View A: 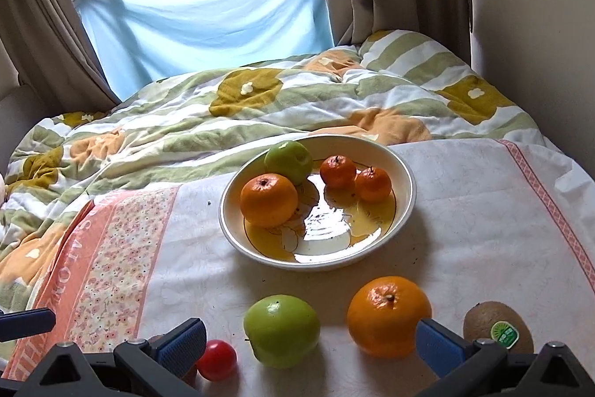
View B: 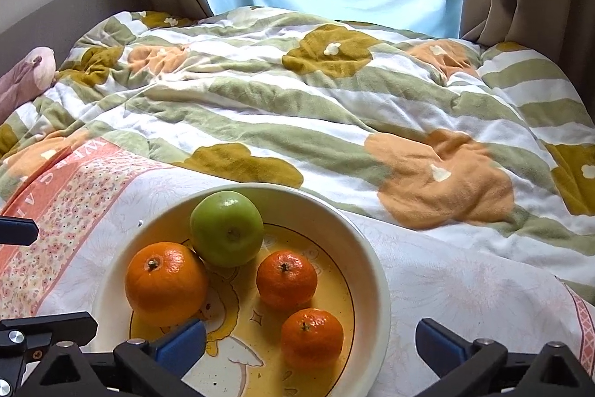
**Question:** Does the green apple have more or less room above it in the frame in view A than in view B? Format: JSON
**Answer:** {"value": "more"}

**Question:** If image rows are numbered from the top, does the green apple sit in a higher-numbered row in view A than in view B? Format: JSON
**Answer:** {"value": "yes"}

